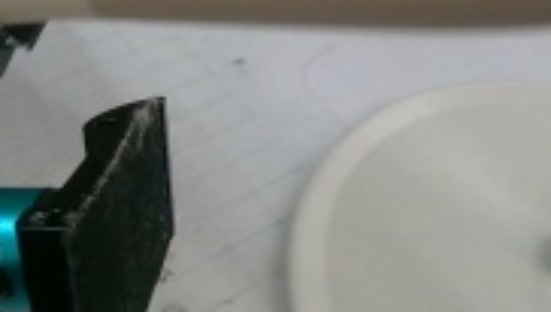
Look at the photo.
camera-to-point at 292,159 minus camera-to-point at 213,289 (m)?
0.045 meters

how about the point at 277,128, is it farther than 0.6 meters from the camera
no

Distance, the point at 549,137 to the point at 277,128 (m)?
0.122 meters

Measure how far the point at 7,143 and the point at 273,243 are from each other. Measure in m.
0.133 meters

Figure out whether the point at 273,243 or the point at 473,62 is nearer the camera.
the point at 273,243

